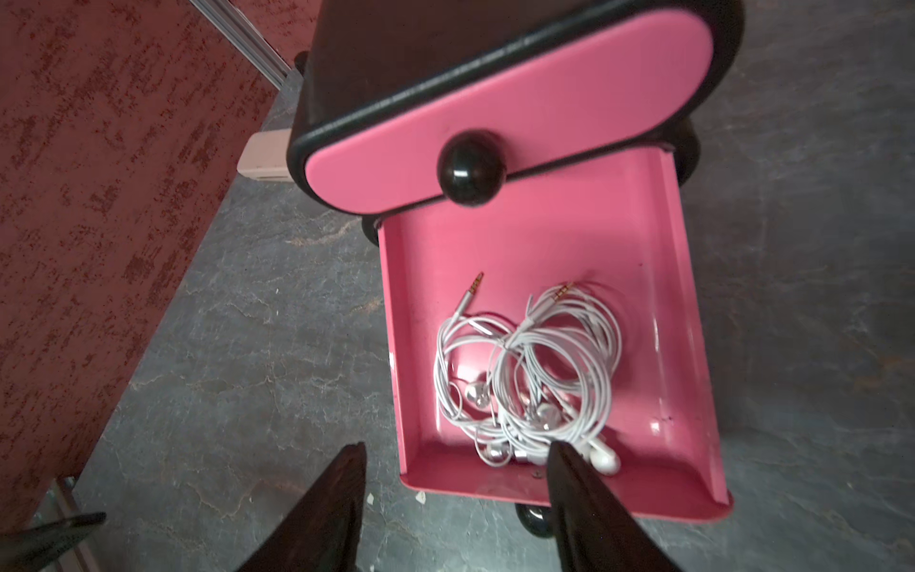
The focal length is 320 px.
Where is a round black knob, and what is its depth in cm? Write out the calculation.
Position in the image: (472, 161)
Edge pixels: (438, 178), (503, 159)
Span in pixels = sqrt((503 - 438)**2 + (178 - 159)**2) = 68 px
Actual span ~ 2.8 cm
Distance from the camera = focal length * actual span / span in pixels = 320 * 2.8 / 68 = 13.2 cm
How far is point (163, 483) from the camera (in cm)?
37.9
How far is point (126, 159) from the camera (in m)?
0.487
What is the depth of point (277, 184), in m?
0.493
